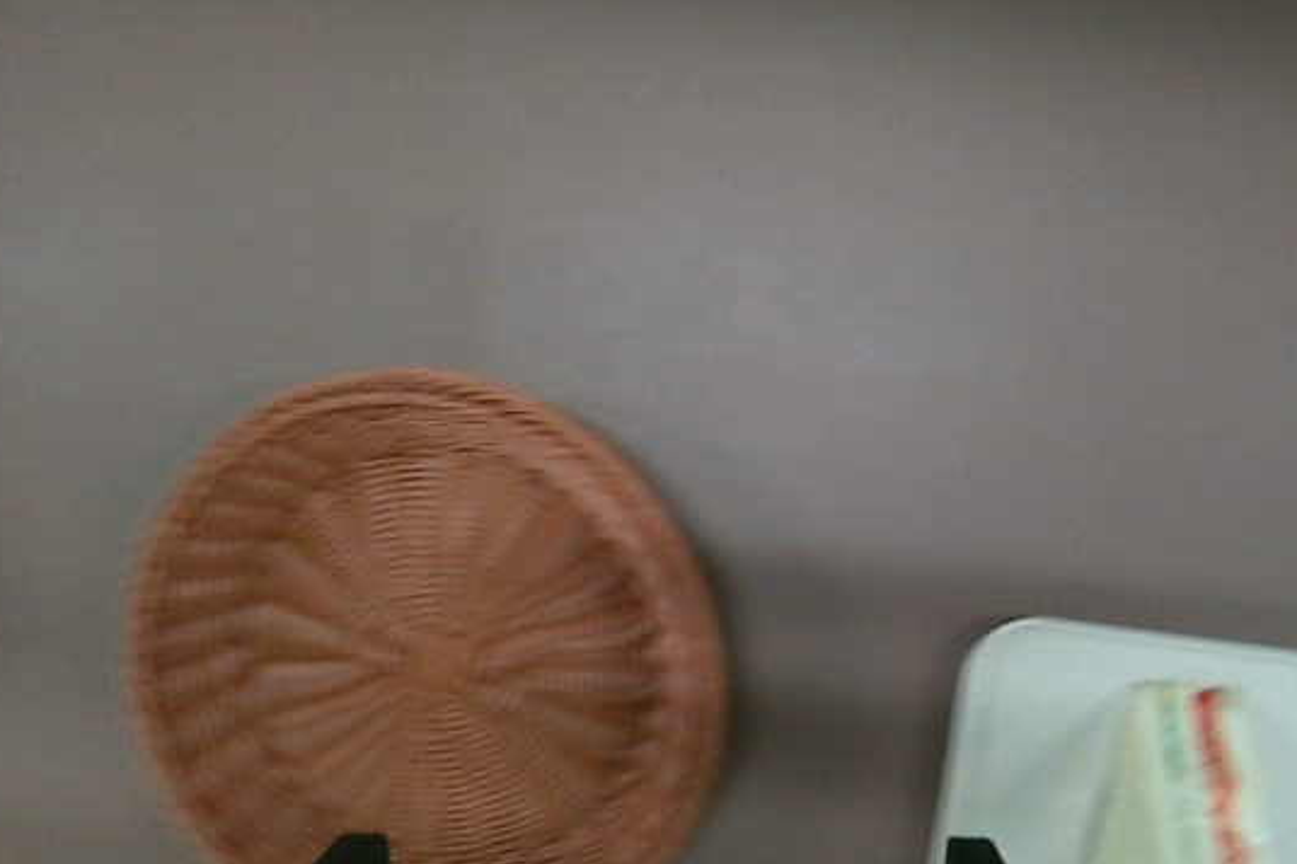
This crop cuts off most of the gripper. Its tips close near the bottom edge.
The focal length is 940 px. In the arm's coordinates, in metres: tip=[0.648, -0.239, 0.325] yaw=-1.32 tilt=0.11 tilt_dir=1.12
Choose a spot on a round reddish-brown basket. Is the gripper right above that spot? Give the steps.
Round reddish-brown basket: pixel (424, 620)
Spot straight below the gripper: (767, 590)
Offset right in the image: about -0.177 m
Offset up in the image: about -0.014 m
Image right, in the arm's axes = (cos(yaw), sin(yaw)) = (cos(-1.32), sin(-1.32)) = (0.248, -0.969)
Image up, in the arm's axes = (-sin(yaw), cos(yaw)) = (0.969, 0.248)
Move = offset right * image right + offset up * image up = -0.177 * (0.248, -0.969) + (-0.014) * (0.969, 0.248) = (-0.057, 0.168) m
Target = tip + move = (0.648, -0.239) + (-0.057, 0.168) = (0.591, -0.071) m
Length of the move = sqrt((-0.057)^2 + 0.168^2) = 0.177 m
Lined up (within 0.02 m)? 0.177 >= 0.02, so no
